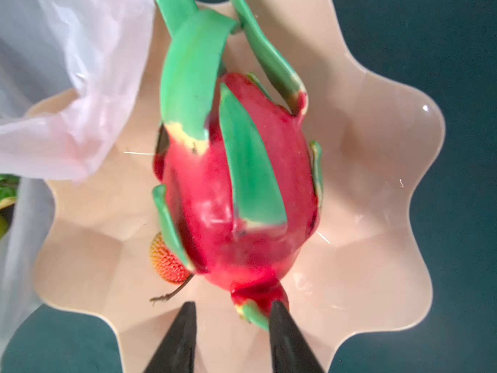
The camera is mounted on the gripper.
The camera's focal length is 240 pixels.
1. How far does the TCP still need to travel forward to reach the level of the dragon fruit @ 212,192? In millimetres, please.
~22 millimetres
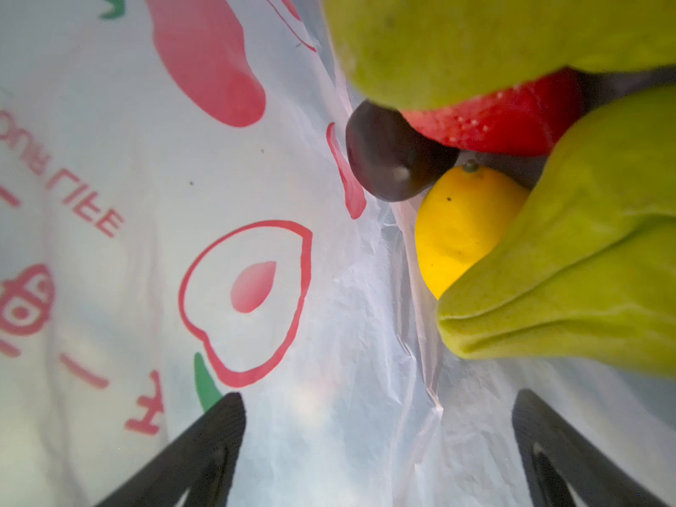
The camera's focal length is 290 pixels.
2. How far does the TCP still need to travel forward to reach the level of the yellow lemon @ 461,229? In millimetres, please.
~44 millimetres
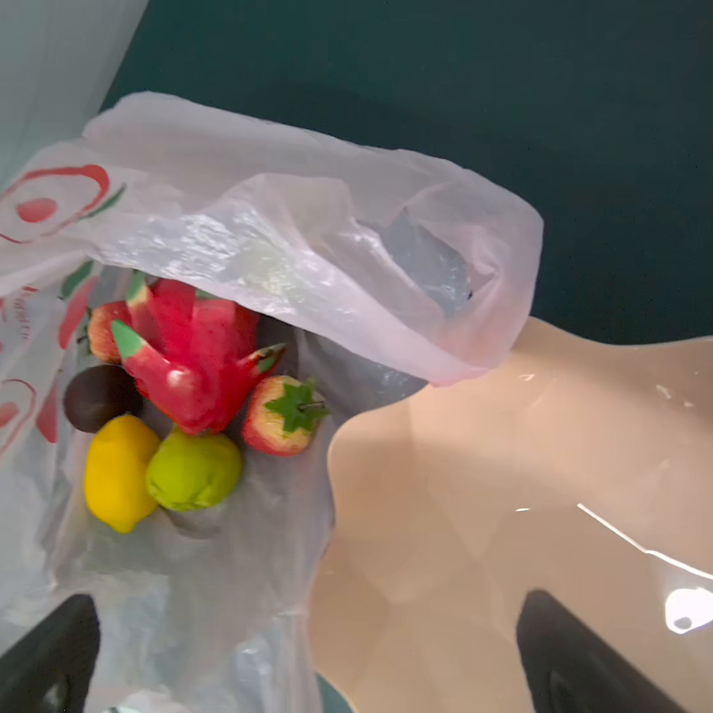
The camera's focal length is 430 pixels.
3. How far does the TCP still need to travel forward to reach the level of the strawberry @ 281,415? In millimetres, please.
~177 millimetres
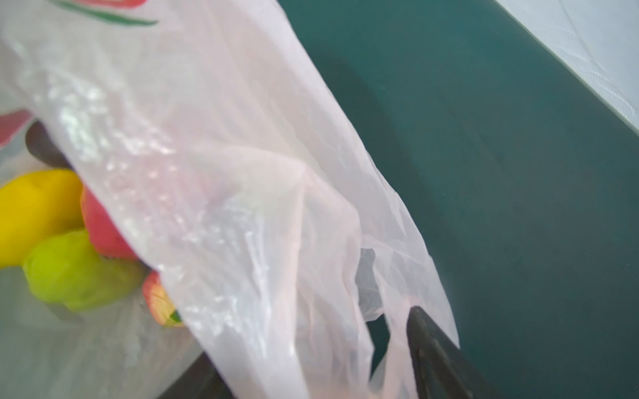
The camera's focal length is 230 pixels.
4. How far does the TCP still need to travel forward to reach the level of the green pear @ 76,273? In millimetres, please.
~58 millimetres
